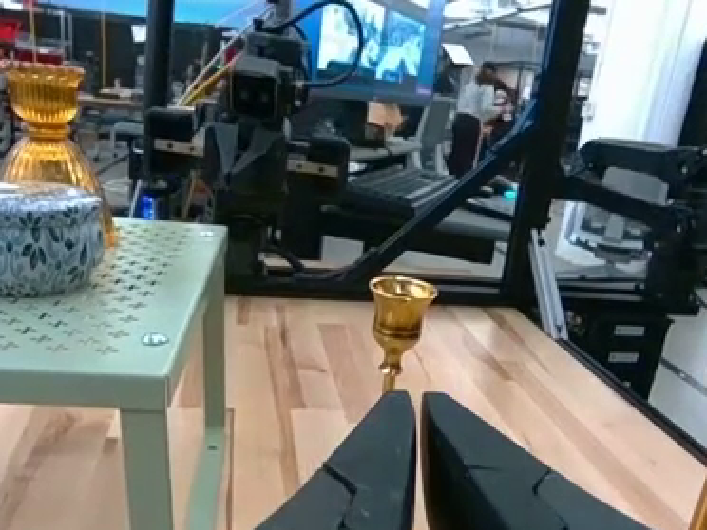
Which way does the patterned lid travel if it's shoved outward, away from the photo's middle, left or right?
left
Would a sideways shift to the camera's left take the gripper toward or away from the patterned lid?
toward
